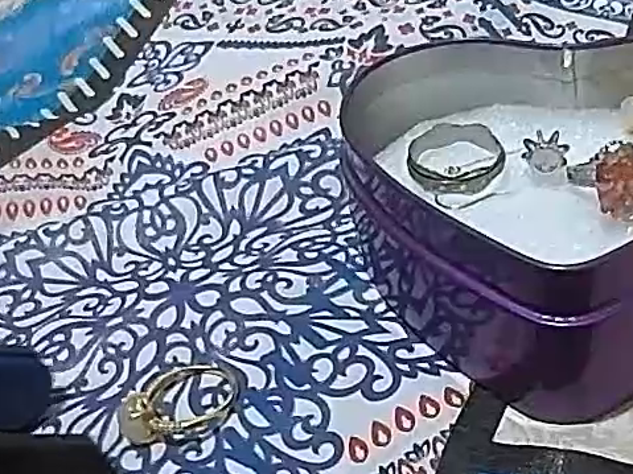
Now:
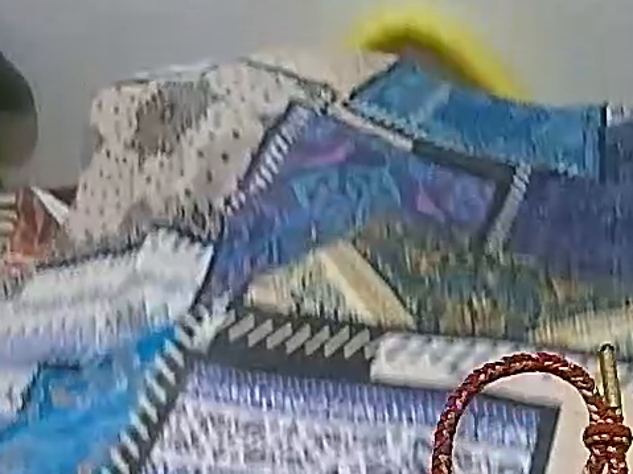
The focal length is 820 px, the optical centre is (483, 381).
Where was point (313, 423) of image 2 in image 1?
out of view
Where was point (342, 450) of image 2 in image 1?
[391, 11]
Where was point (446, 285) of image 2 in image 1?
out of view
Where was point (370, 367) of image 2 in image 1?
out of view
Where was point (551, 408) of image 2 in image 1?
out of view
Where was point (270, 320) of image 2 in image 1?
out of view
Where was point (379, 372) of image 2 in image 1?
out of view
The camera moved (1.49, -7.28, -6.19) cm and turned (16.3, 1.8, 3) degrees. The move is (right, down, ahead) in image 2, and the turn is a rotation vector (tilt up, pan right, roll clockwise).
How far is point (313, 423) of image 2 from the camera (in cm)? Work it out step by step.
Match in image 1: out of view, so can't triangulate
Depth ≈ 34.2 cm
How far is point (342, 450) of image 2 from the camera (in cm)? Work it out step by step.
Match in image 1: (391, 11)
Lens distortion: too large to triangulate
Depth ≈ 32.8 cm
